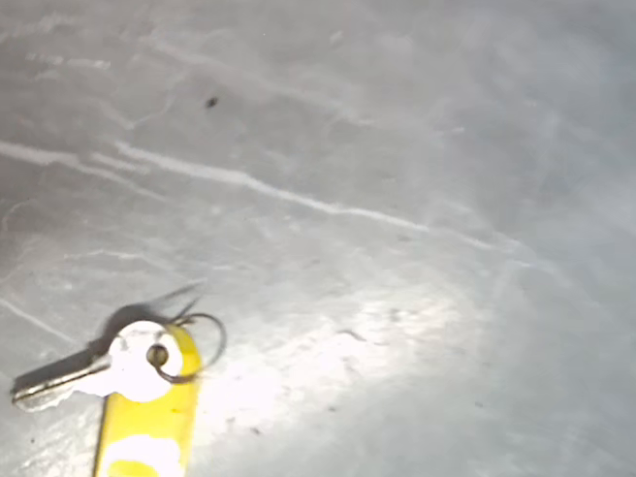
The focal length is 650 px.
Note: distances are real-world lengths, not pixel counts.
[request] Distance, pixel (340, 17) to pixel (75, 99)?
[reply] It's about 6.8 centimetres.
[request] For this image, determine the depth of pixel (340, 17).
[reply] Its depth is about 16.2 centimetres.
[request] Is pixel (613, 59) farther from the camera than pixel (245, 381)? (yes/no)
[reply] Yes.
[request] What's the range from the camera to pixel (459, 342)?
[reply] Depth: 19.7 centimetres.
[request] Next, the distance between pixel (245, 381) and pixel (61, 231).
[reply] ~6.0 centimetres
[request] Distance, pixel (459, 342) to pixel (613, 59)?
[reply] Just about 8.3 centimetres.
[request] What's the camera depth reading for pixel (61, 231)?
[reply] About 14.2 centimetres.
[request] Could you estimate how far pixel (376, 242) is from the camera?
[reply] Pixel (376, 242) sits about 17.9 centimetres away.
